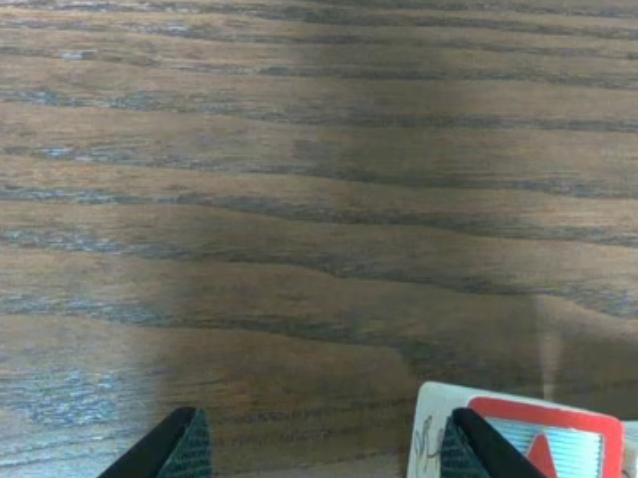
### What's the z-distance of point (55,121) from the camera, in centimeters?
12.9cm from the camera.

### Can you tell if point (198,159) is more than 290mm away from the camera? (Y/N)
N

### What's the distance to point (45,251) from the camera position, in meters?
The camera is 0.124m from point (45,251).

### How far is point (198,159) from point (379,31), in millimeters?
That's roughly 55mm.

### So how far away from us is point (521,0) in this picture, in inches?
The camera is 5.8in from point (521,0).

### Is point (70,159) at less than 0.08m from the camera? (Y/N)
N

